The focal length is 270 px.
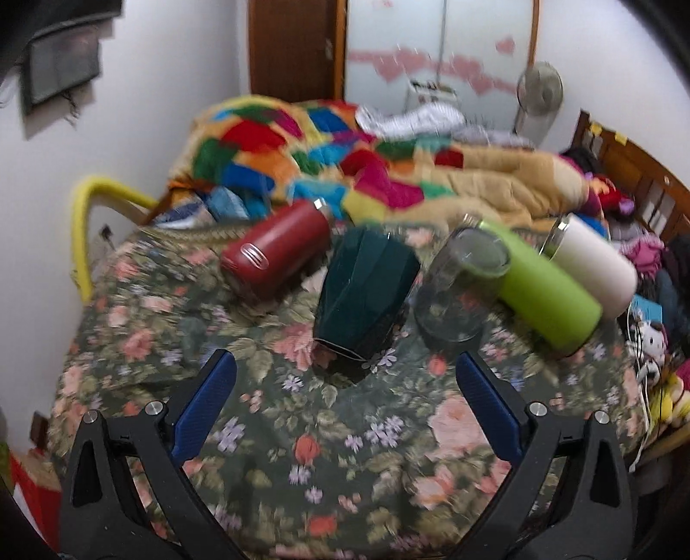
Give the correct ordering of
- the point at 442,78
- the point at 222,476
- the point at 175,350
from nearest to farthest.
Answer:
the point at 222,476 → the point at 175,350 → the point at 442,78

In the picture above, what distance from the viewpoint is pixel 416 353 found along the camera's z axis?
21.1cm

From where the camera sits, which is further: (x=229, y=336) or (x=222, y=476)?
(x=229, y=336)

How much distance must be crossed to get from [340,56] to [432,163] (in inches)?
59.14

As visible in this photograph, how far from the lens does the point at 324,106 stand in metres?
0.852

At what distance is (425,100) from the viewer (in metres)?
1.374

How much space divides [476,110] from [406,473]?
2.286m

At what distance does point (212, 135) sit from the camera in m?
0.555

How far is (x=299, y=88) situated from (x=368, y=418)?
2.717m

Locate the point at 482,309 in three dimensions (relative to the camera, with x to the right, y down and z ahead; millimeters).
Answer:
(109, 26, 192)

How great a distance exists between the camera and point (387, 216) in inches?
18.55

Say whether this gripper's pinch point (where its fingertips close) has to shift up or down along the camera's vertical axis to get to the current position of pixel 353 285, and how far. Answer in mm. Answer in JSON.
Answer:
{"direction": "up", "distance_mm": 30}

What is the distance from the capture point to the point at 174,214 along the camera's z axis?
531mm

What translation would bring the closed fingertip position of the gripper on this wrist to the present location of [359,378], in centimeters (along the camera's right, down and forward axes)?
(1.0, 4.4, 6.6)

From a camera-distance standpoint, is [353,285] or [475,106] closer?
[353,285]

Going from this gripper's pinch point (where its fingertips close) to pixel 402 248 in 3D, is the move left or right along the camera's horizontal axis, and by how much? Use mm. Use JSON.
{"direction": "right", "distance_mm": 42}

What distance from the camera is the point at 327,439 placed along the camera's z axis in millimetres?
165

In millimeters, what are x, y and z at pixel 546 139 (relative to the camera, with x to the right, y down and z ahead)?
(1469, -1012, 1326)

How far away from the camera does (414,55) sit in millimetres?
1373

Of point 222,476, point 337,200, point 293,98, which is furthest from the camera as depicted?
point 293,98

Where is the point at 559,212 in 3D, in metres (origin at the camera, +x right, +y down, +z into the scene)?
(0.565, -0.173, 0.520)

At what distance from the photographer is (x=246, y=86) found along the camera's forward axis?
1.994 meters

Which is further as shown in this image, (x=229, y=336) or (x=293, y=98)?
(x=293, y=98)

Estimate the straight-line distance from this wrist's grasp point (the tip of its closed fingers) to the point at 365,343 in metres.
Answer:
0.051

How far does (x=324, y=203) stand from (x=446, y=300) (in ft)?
0.515

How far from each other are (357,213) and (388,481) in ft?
1.394

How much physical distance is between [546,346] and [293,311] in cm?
25.8
